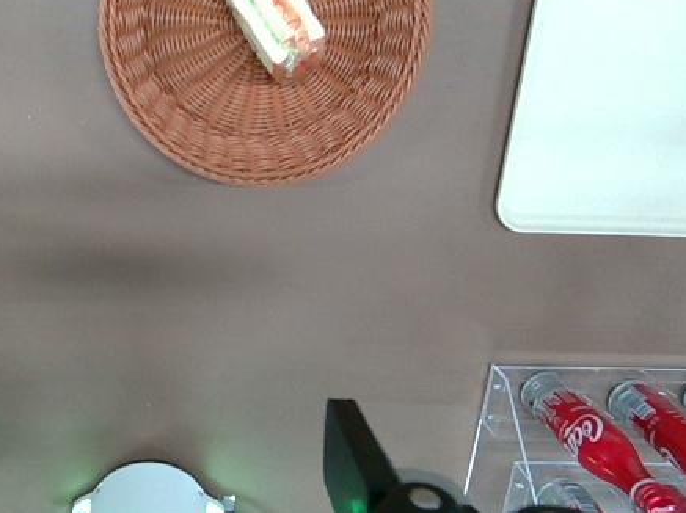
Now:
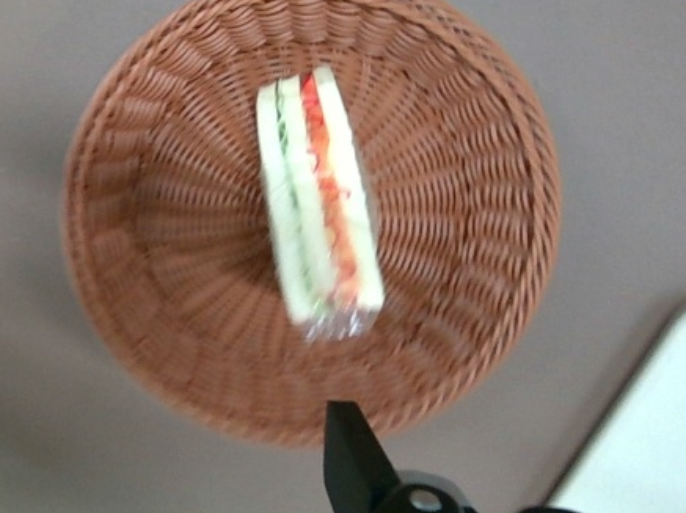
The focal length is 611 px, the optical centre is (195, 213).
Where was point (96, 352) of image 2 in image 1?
[165, 179]
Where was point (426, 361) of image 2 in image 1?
[379, 87]
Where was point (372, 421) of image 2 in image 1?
[358, 136]
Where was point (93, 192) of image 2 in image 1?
[124, 57]
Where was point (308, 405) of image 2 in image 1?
[315, 146]
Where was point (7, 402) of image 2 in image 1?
[118, 240]
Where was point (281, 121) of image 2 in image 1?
out of view
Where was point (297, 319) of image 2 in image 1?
[277, 62]
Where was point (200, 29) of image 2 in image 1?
out of view
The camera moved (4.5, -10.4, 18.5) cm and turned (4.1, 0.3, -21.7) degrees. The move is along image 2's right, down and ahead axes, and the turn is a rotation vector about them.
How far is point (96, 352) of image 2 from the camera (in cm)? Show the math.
Same point in image 1: (165, 179)
Lens distortion: small
Without the rotation = (165, 179) rotated by (-4.1, -0.3, 21.7) degrees = (168, 212)
Parallax in y = 212 - 352 = -140 px
Pixels from centre = 212 - 213 = -1 px
Depth = (focal length * move down - pixels from centre * move ahead) / parallax = (611 * (-10.4) - (-1) * 18.5) / (-140) = (-6354.4 - (-18.5)) / (-140) = -6335.9 / (-140) = 45.3 cm
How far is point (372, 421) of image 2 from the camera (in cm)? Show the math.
Same point in image 1: (358, 136)
Lens distortion: small
Without the rotation = (358, 136) rotated by (-4.1, -0.3, 21.7) degrees = (363, 244)
Parallax in y = 244 - 421 = -177 px
Pixels from centre = 244 - 213 = 31 px
Depth = (focal length * move down - pixels from centre * move ahead) / parallax = (611 * (-10.4) - 31 * 18.5) / (-177) = (-6354.4 - 573.5) / (-177) = -6927.9 / (-177) = 39.1 cm
